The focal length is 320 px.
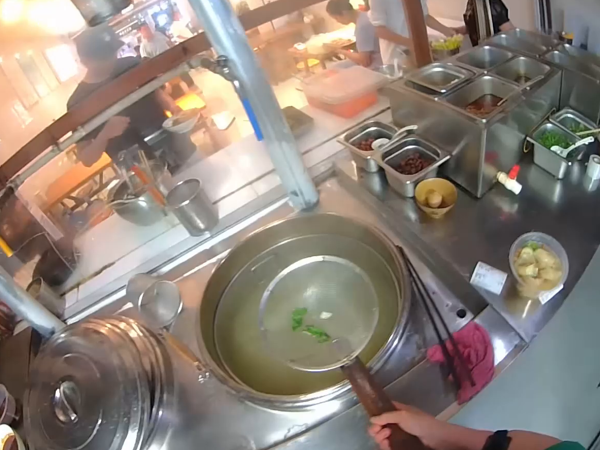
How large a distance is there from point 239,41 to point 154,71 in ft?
0.837

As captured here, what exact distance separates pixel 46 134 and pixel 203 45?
511 millimetres

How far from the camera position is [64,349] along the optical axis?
68.9cm

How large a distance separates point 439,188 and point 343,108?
592 millimetres

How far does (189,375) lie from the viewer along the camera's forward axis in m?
0.673

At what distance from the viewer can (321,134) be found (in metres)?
1.203

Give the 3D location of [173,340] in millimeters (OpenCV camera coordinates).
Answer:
(-326, 312, 754)

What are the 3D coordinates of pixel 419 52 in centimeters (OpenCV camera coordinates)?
(52.6, -70.9, 112.8)

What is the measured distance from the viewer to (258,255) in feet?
2.891

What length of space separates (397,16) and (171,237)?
171.5cm

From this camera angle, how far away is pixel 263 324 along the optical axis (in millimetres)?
671

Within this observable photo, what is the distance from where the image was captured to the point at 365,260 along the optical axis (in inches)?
30.63

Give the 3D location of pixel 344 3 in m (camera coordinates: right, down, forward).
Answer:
(0.422, -1.820, 2.157)

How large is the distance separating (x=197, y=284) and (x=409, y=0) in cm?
132.6

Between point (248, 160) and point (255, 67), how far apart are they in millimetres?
797

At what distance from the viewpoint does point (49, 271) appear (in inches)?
36.73

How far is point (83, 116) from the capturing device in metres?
0.679

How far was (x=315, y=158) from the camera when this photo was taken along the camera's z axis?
1.135 metres
